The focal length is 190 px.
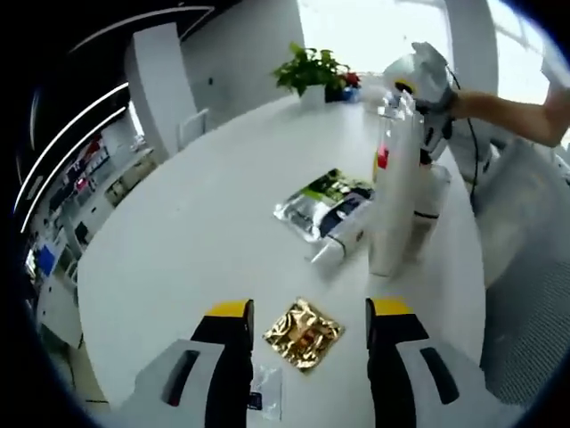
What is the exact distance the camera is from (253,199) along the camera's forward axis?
1.143 ft

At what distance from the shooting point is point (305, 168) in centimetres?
39.4

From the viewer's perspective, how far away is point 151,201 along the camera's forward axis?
1.507ft

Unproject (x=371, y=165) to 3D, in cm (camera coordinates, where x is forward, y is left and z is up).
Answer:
(36.7, -14.3, 11.2)

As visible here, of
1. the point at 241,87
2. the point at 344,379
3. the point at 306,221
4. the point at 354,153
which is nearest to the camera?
the point at 344,379

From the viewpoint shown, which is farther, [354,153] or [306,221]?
[354,153]

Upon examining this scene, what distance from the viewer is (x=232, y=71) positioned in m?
1.933

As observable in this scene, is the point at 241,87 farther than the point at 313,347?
Yes

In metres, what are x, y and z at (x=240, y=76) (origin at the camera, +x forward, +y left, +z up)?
(1.982, 0.884, 2.005)

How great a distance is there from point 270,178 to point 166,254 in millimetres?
263

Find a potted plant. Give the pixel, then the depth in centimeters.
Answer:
(309, 71), 68.6 centimeters

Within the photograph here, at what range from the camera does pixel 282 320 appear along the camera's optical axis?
18.2 cm

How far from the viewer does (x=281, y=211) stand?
12.06 inches

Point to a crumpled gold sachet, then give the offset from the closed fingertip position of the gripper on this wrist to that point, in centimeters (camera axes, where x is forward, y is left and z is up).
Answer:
[305,333], offset (4.2, -0.4, -6.6)

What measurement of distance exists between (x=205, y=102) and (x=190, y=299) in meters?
3.272

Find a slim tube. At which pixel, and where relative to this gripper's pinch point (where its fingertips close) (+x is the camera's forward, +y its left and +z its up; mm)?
(338, 247), offset (85, -42, 19)

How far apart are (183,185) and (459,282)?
0.655m

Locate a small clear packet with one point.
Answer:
[265, 401]

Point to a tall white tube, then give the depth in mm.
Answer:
[392,214], 118 mm

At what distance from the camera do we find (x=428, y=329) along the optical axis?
0.140 m

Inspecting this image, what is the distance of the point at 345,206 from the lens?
0.289m

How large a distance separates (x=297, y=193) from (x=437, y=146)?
23.8cm
